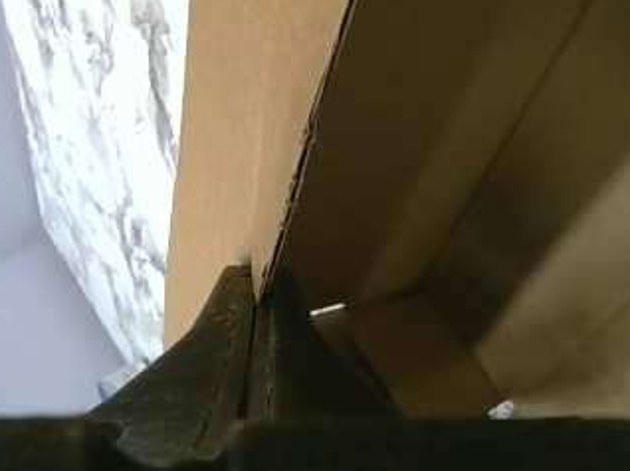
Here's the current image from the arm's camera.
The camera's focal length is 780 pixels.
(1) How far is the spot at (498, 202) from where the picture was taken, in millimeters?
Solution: 223 mm
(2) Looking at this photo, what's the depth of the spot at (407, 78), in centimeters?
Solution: 16.0 cm
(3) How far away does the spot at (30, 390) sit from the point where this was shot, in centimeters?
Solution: 82.7 cm
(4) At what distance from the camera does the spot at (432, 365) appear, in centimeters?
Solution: 26.2 cm
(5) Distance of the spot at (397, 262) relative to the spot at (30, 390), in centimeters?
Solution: 68.7 cm
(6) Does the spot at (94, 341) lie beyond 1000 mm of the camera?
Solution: no
